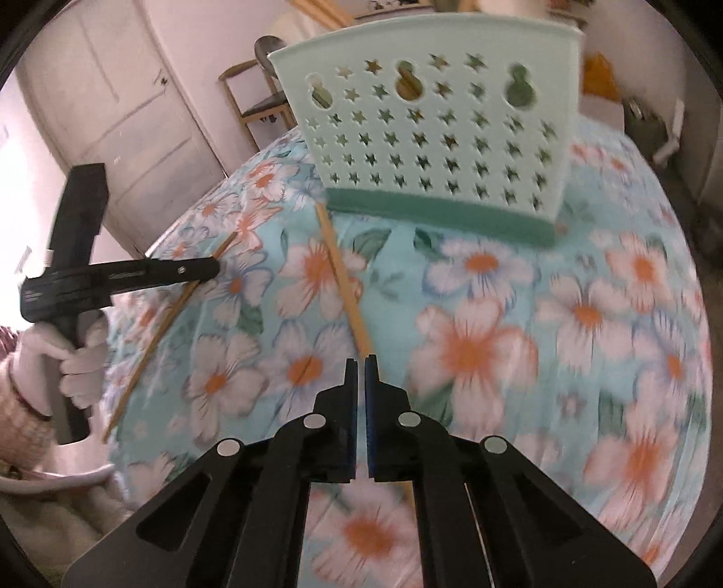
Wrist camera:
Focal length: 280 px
**Check whether the mint-green star-perforated plastic utensil holder near 433,135 lies at a greater depth than the spot at pixel 234,158. Answer yes or no.**
no

**Who's farther from the camera here, the spot at pixel 343,466 or the spot at pixel 456,198?**
Looks like the spot at pixel 456,198.

**The spot at pixel 462,343 closer than 0.078 metres to the lens? Answer yes or no.**
no

**How far is the spot at pixel 198,297 from where the picture was taken? In m, please.**
The depth is 0.202 metres.

**Depth to the spot at pixel 323,274, please. In m, please.**
Around 0.176 metres.

